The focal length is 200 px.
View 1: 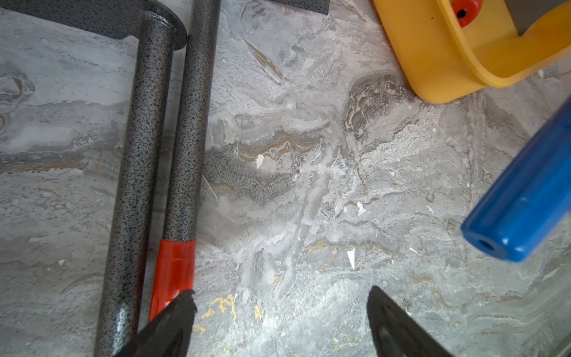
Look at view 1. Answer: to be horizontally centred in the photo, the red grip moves right.
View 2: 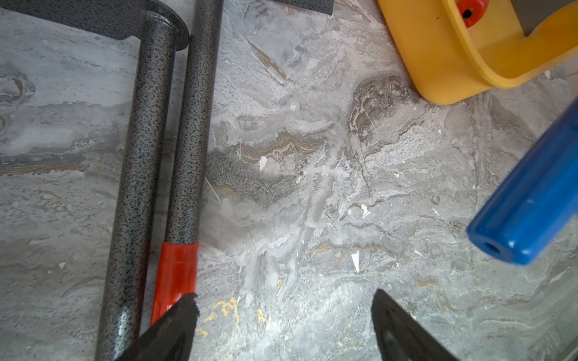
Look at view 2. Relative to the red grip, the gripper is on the right.
